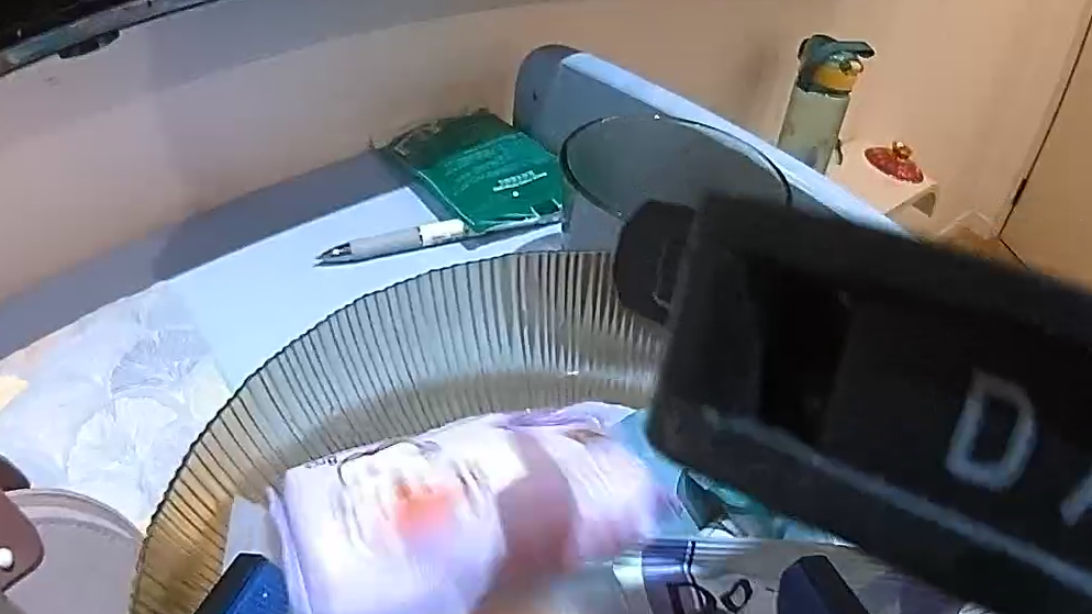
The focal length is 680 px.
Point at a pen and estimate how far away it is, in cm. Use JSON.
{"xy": [432, 234], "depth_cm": 36.7}
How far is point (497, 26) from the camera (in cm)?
43.7
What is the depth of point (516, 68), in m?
0.47
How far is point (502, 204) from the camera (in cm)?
38.4
